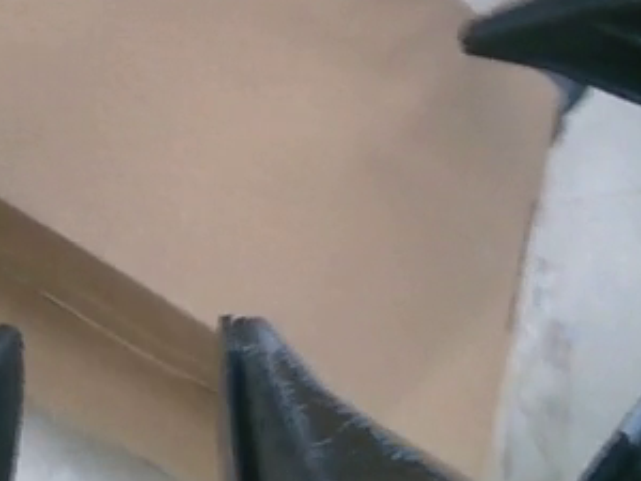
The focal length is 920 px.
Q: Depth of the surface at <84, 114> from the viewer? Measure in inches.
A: about 10.2 inches
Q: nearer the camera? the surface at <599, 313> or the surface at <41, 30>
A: the surface at <41, 30>
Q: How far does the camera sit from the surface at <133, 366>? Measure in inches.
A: about 11.7 inches
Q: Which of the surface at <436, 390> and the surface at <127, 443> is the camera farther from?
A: the surface at <436, 390>
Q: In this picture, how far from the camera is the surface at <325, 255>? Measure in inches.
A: about 12.4 inches
